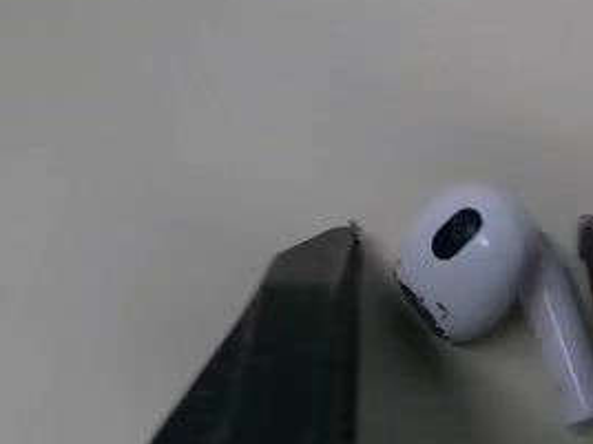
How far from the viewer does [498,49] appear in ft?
0.36

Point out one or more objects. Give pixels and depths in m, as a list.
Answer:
- earbud (470, 268): 0.092 m

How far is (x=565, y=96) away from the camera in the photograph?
0.349 feet

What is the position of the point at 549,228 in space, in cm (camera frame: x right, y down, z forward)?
(3.0, 0.1, 10.1)

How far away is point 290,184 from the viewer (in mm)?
105

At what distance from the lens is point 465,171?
0.341ft

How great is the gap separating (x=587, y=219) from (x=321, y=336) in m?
0.04

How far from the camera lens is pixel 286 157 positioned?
10.6 centimetres

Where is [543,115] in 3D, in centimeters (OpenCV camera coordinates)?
(3.1, -1.3, 10.6)

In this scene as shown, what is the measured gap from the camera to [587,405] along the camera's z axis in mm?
90

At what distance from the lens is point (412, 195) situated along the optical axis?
0.10 metres

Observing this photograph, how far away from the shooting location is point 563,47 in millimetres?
109
